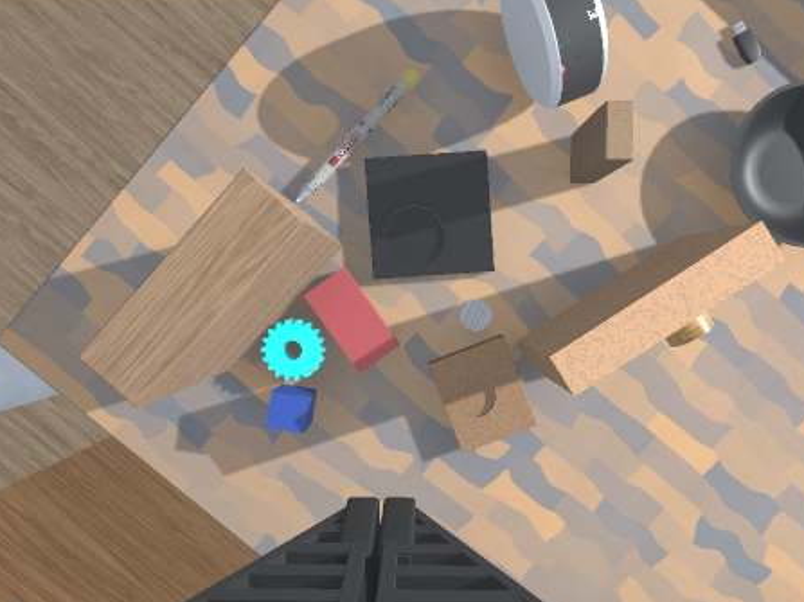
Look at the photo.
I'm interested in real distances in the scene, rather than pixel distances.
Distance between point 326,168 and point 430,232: 3.2 inches
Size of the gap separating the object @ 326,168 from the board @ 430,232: 0.4 inches
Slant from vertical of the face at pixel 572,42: 61°
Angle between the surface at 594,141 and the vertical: 0°
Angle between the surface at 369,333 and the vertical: 90°
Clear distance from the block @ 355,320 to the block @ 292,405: 1.3 inches
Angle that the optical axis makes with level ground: 89°
